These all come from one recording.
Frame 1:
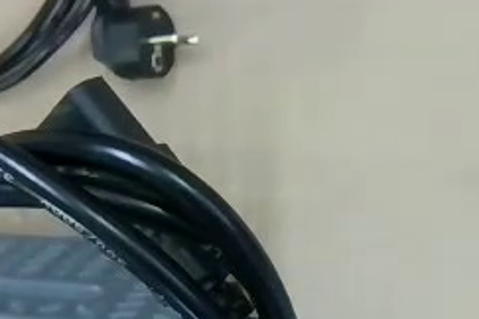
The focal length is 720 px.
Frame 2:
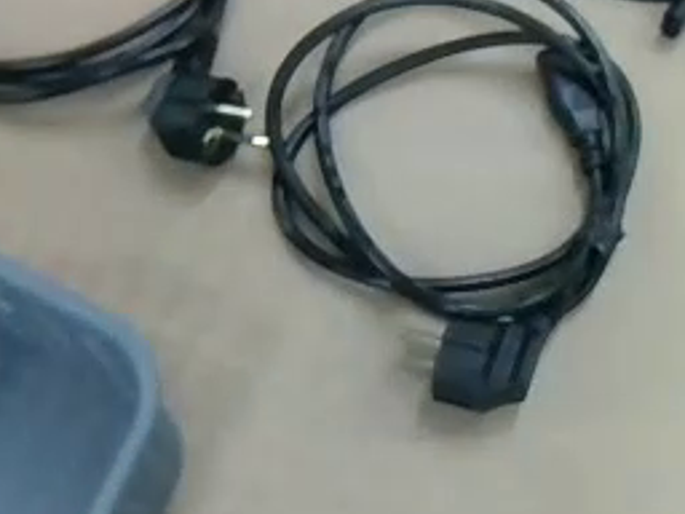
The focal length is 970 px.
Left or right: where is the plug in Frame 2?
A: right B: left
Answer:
A: right
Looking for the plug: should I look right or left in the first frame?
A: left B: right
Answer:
A: left
